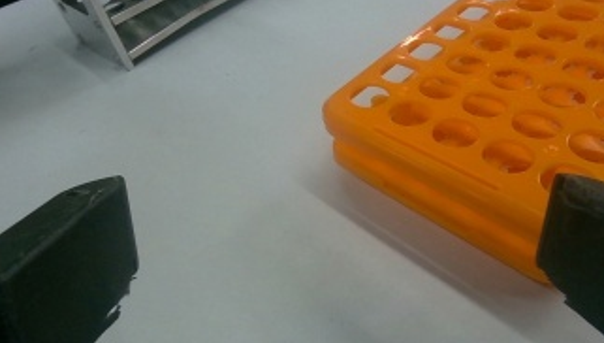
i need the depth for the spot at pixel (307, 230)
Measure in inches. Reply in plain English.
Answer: That's 8 inches.
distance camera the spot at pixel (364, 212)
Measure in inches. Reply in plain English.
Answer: Looks like 8 inches.
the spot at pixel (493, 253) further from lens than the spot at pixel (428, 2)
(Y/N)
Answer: N
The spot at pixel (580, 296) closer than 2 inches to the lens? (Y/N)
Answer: N
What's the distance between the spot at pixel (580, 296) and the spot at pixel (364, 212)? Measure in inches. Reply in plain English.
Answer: Roughly 5 inches.
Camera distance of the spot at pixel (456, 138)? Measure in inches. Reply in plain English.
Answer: Depth: 7 inches.
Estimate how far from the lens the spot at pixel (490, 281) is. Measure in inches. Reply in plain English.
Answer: 7 inches.
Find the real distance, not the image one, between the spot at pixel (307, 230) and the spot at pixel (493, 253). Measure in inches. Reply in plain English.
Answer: It comes to 3 inches.
